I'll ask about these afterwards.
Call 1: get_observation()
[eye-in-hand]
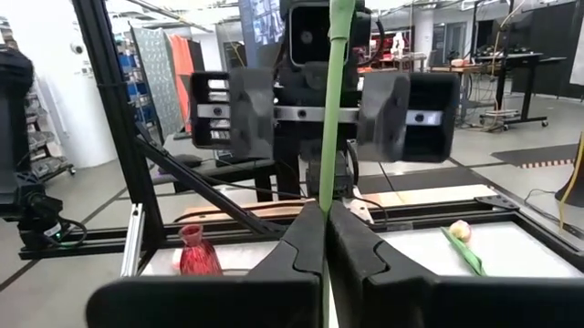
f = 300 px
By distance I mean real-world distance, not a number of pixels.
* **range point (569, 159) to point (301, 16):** 407 cm
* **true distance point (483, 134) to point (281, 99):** 481 cm
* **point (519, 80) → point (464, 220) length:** 521 cm
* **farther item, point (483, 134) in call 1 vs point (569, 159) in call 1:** point (483, 134) in call 1
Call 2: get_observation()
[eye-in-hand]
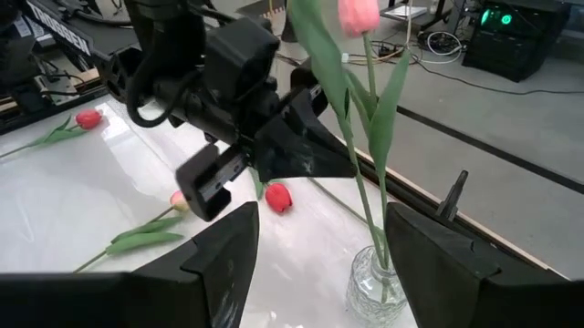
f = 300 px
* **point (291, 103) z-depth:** 24 cm
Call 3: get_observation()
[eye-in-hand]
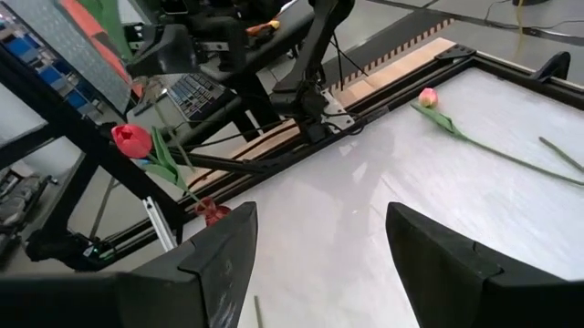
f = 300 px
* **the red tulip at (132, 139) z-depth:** 31 cm
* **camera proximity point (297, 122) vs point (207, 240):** point (207, 240)
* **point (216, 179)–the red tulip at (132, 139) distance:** 41 cm
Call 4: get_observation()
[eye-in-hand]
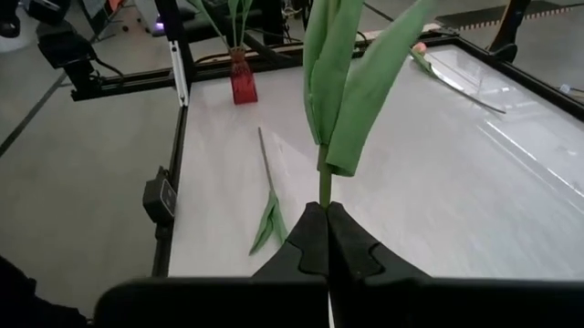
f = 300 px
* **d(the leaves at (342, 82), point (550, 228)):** 43 cm
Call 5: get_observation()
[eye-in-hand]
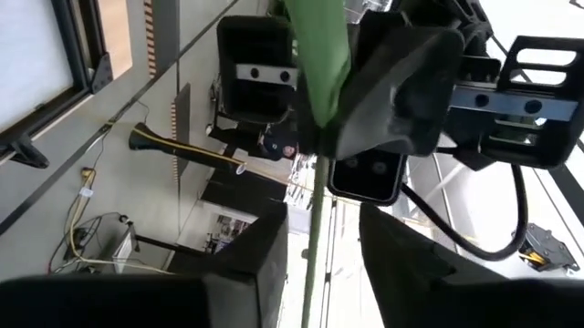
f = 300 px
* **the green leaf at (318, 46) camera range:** 9 cm
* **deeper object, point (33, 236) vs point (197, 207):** point (197, 207)
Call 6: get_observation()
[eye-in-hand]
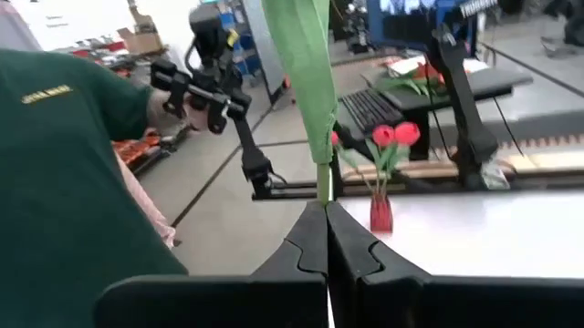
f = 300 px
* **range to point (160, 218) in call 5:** 436 cm
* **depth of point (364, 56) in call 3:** 295 cm
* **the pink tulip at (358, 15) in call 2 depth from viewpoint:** 22 cm
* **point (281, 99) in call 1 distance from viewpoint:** 21 cm
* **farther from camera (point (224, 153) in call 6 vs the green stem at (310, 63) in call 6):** point (224, 153) in call 6
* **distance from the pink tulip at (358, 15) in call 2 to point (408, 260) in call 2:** 20 cm
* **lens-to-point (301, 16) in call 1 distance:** 21 cm
